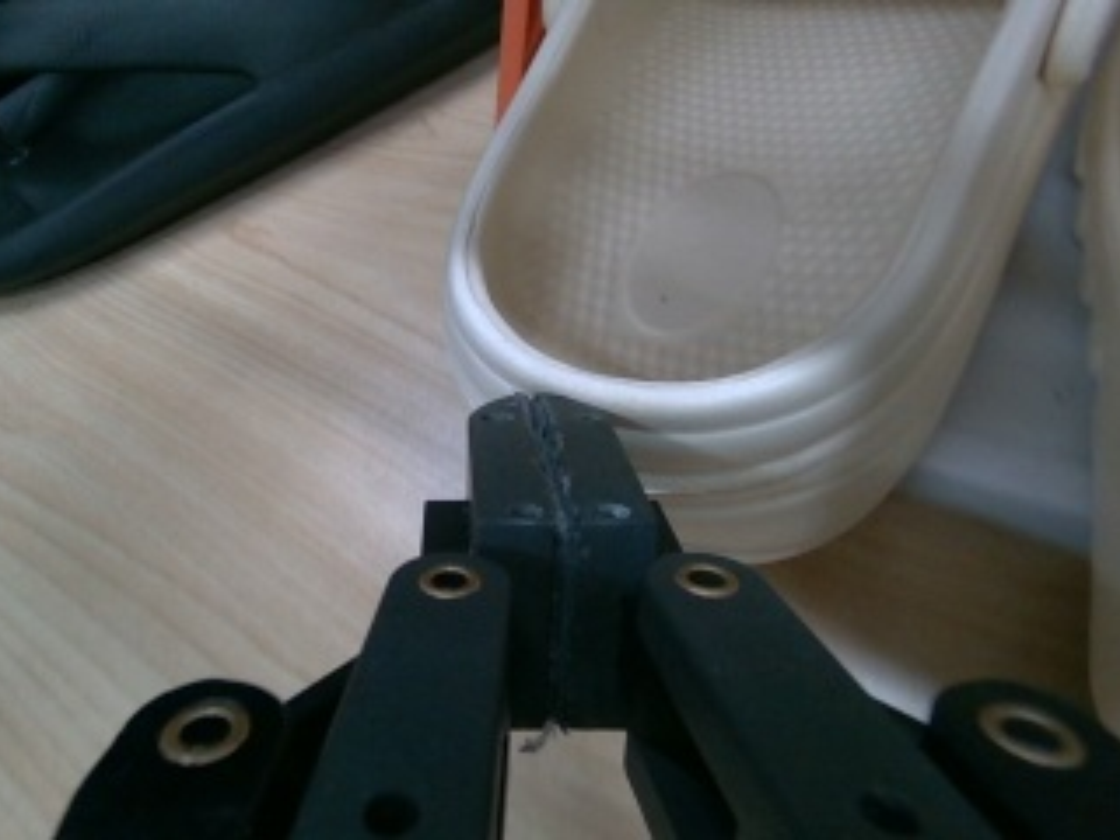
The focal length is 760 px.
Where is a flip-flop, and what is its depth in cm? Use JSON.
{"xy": [757, 176], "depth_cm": 13.3}
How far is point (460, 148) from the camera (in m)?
0.237
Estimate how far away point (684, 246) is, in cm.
13.1
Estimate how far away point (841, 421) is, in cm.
9.5
